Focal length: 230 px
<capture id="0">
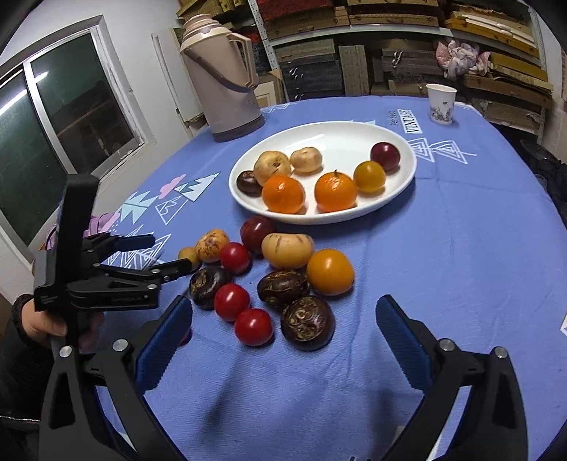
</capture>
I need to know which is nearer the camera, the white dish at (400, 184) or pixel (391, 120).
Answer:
the white dish at (400, 184)
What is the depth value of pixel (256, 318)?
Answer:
approximately 15.8cm
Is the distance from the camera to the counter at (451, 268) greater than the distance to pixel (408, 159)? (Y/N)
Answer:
N
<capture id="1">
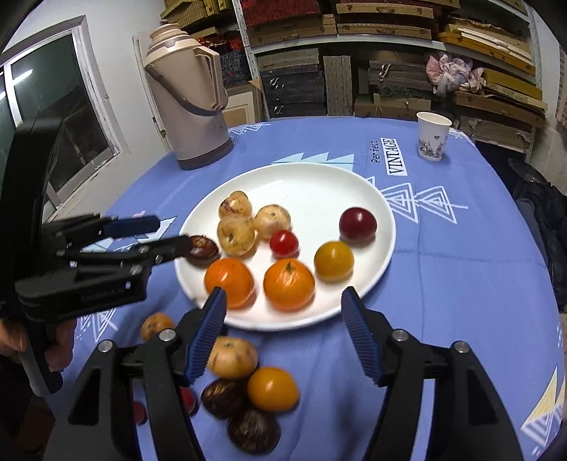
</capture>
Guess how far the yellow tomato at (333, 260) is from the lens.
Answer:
approximately 19.5cm
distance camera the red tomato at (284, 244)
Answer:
approximately 23.1cm
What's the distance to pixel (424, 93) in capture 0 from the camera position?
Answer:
approximately 96.0cm
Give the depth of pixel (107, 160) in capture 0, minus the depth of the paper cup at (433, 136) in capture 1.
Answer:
75.4cm
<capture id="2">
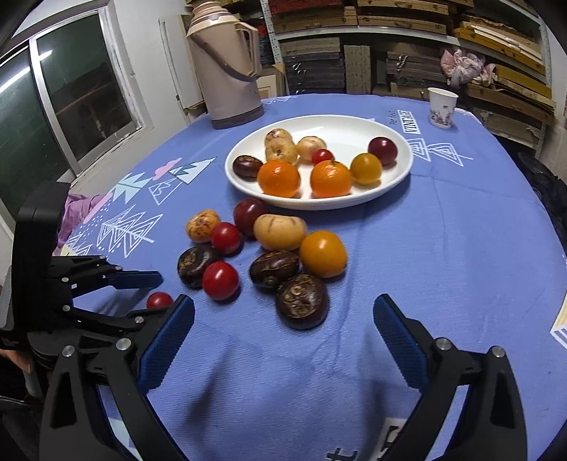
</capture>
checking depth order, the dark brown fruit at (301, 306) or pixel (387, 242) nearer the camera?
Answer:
the dark brown fruit at (301, 306)
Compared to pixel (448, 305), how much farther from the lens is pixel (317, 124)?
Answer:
approximately 23.7cm
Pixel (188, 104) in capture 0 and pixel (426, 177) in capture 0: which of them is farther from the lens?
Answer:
pixel (188, 104) in capture 0
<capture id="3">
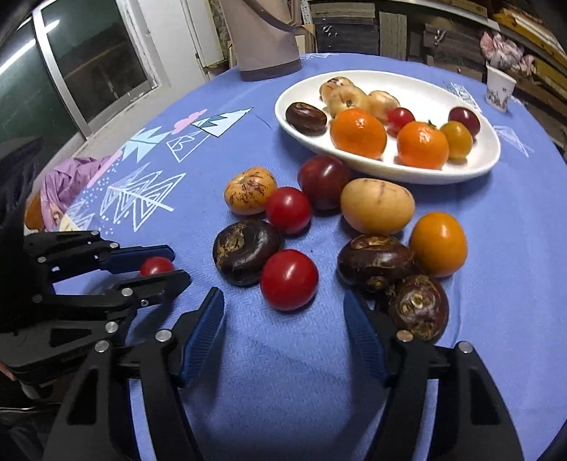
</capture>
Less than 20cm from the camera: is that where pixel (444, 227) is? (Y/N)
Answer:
Y
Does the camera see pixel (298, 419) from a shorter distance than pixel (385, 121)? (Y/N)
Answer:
Y
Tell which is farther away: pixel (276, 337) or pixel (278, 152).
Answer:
pixel (278, 152)
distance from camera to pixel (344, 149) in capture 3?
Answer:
approximately 16.0cm
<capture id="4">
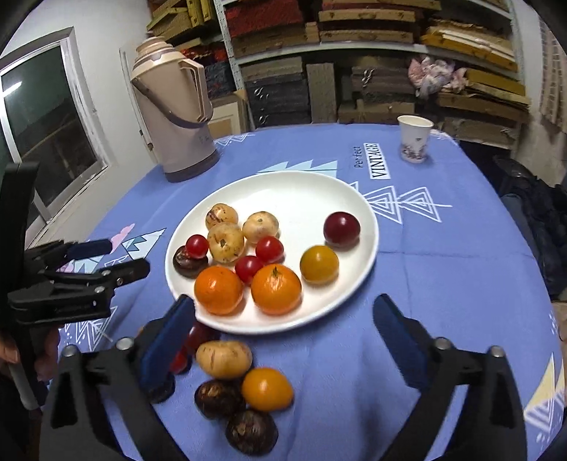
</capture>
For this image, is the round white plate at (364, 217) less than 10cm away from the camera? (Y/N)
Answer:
N
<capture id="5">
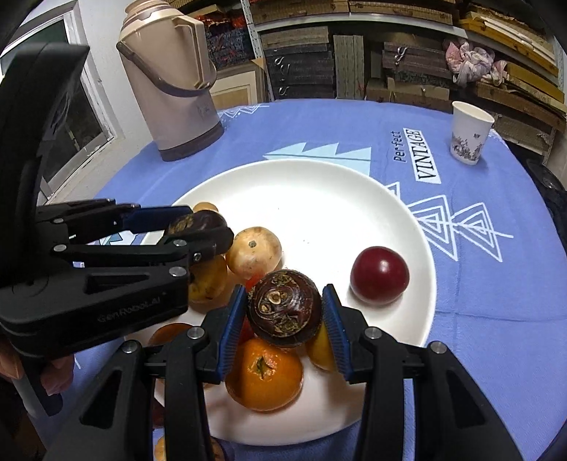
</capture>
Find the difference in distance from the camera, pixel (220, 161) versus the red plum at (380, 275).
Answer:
approximately 22.8cm
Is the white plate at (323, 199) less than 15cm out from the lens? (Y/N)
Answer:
N
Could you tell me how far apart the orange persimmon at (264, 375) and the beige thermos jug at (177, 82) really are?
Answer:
approximately 43.8cm
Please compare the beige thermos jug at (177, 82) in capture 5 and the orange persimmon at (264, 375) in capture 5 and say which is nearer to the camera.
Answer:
the orange persimmon
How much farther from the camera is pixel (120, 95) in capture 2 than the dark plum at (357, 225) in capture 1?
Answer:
78.3cm
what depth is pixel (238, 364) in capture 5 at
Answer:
approximately 10.4cm
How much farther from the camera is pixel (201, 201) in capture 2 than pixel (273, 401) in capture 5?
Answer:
21.3cm
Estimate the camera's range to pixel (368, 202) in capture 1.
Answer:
approximately 26.6cm
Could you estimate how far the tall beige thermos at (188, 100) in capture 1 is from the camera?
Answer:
approximately 38.6cm
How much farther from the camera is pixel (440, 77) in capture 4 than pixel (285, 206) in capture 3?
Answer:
62.6cm
